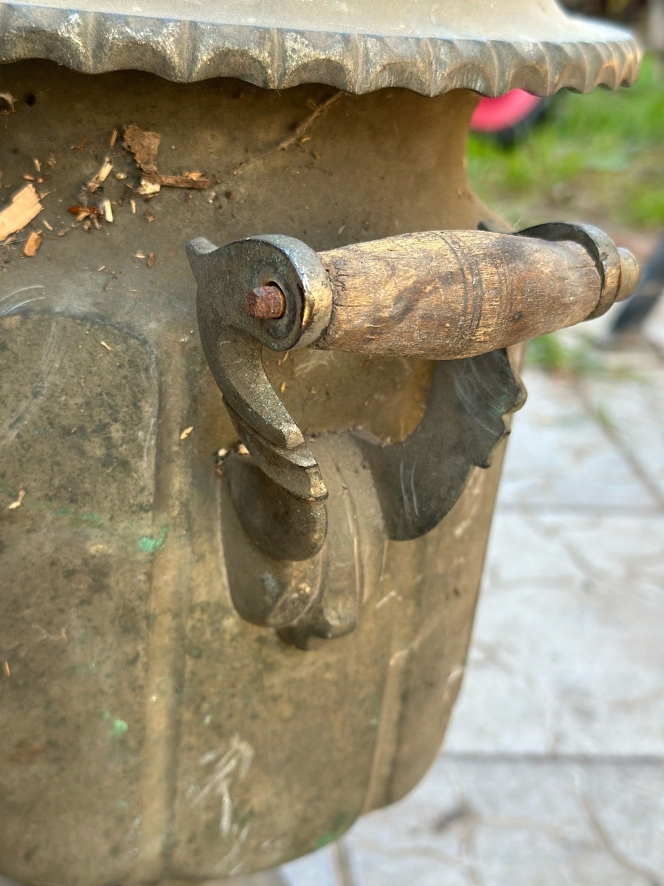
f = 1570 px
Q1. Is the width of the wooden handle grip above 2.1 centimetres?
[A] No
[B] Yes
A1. B

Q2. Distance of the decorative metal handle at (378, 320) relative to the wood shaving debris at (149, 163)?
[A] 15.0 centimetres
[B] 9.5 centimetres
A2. B

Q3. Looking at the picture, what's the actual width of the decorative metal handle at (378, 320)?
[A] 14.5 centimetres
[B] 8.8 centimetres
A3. A

